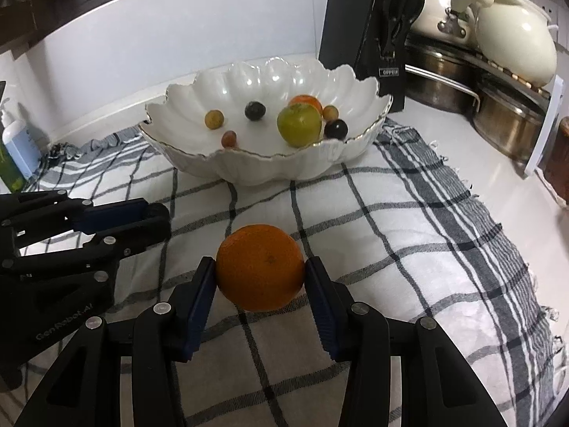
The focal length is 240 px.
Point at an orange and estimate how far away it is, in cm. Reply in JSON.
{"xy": [260, 267], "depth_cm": 10.6}
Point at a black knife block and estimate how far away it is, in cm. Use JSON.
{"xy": [354, 16], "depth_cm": 24.4}
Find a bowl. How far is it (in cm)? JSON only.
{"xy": [175, 128], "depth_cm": 28.7}
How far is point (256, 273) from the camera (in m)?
0.105
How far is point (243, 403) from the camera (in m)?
0.103
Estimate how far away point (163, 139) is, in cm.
24.3
